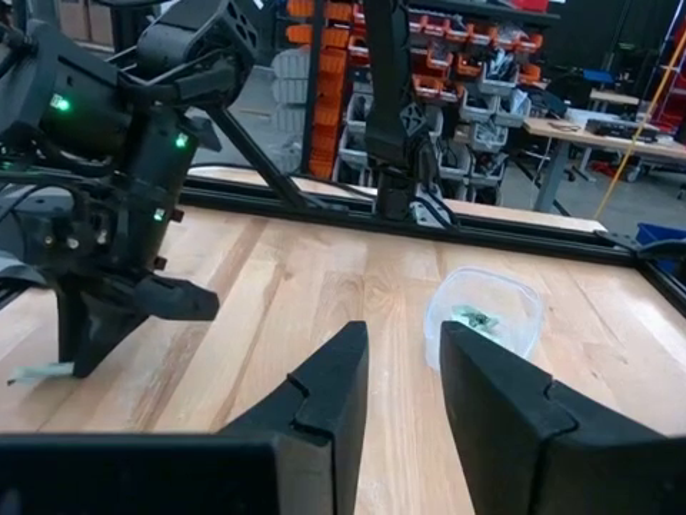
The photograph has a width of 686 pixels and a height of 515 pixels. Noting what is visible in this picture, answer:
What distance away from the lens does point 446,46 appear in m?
2.014

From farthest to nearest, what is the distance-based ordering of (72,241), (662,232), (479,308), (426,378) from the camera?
(662,232) > (479,308) > (426,378) > (72,241)

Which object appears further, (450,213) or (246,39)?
(450,213)

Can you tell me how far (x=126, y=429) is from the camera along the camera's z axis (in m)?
0.319

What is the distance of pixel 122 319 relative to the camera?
340 mm

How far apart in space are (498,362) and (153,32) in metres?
0.349

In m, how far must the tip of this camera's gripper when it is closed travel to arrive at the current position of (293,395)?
0.045

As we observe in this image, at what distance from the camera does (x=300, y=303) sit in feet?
1.571

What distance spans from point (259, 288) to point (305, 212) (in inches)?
7.42

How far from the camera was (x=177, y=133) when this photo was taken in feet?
1.079

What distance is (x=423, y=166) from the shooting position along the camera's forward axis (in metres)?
0.624

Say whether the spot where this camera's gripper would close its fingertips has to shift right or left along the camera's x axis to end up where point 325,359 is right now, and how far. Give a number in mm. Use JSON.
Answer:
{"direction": "left", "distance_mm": 17}

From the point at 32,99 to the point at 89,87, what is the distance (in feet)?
0.113

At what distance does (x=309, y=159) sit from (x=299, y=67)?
0.488m

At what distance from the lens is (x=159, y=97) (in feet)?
1.015

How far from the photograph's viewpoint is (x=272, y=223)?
0.645 metres

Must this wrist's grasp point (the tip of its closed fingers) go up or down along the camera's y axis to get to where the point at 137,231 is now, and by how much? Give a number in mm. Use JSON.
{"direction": "up", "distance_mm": 37}

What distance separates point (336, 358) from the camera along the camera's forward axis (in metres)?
0.083

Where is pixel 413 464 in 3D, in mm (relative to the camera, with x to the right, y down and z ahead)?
(50, 145, 320)

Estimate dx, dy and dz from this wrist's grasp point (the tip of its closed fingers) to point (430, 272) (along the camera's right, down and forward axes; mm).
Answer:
(96, 0, 463)

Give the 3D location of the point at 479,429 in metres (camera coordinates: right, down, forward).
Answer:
(0.024, 0.030, 0.079)

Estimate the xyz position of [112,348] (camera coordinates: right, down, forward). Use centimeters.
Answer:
(-17.5, 6.9, 35.5)

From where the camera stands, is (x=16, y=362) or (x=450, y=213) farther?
(x=450, y=213)

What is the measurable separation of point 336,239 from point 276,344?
23.4 centimetres

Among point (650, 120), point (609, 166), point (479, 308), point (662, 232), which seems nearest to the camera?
point (479, 308)

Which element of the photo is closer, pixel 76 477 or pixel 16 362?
pixel 76 477

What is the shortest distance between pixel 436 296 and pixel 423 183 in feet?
0.678
